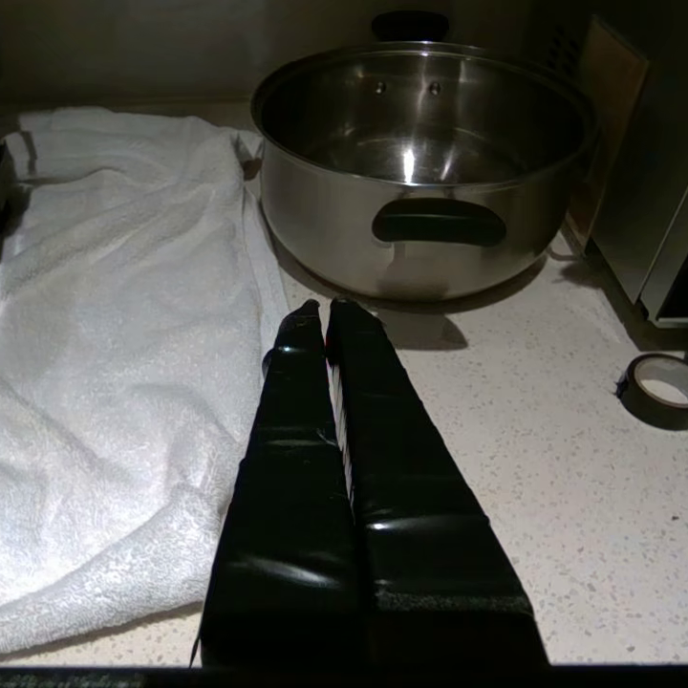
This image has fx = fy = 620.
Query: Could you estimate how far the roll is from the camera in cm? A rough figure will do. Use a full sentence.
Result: The roll sits 40 centimetres from the camera.
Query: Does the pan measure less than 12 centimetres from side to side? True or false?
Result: false
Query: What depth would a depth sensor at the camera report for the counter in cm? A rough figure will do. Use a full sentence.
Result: From the lens, the counter is about 33 centimetres away.
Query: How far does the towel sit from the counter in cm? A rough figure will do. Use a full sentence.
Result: Measured point to point, the counter and the towel are 34 centimetres apart.
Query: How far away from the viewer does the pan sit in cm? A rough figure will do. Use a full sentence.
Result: The depth of the pan is 55 centimetres.
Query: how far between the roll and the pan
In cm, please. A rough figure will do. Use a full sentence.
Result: The pan lies at a distance from the roll of about 27 centimetres.
